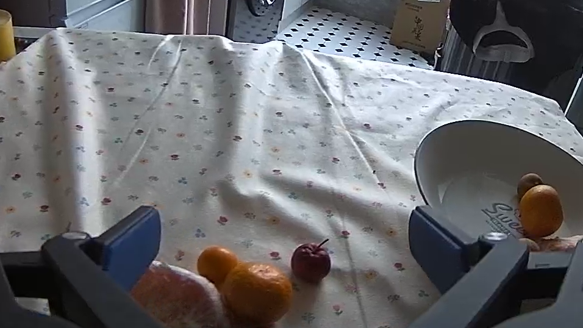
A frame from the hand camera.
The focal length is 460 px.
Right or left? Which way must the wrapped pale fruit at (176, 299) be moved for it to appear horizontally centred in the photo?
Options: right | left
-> right
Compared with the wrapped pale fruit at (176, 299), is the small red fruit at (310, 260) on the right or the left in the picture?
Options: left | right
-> right
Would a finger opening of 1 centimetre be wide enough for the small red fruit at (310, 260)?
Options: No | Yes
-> No
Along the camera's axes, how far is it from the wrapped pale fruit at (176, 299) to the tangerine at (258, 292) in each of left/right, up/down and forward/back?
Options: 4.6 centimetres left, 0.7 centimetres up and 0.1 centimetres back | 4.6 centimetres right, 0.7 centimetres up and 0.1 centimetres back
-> 4.6 centimetres right, 0.7 centimetres up and 0.1 centimetres back
